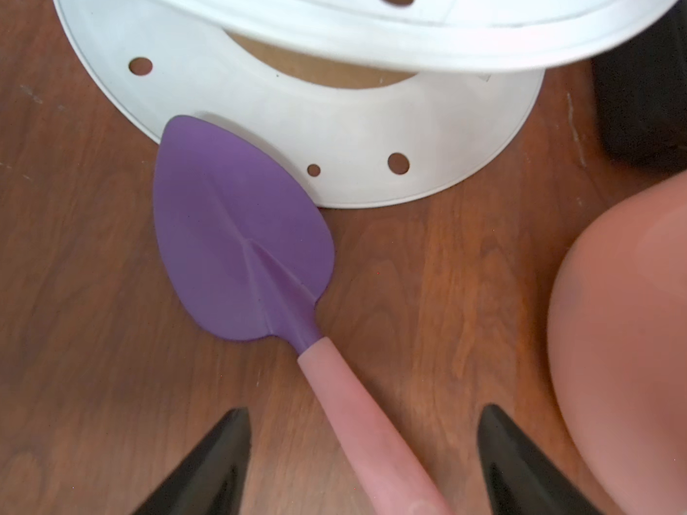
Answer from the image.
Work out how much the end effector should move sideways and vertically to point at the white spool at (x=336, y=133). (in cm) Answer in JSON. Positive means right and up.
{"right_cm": -1.7, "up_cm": 5.2}
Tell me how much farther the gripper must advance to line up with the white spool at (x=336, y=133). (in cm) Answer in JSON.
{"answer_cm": 12.1}
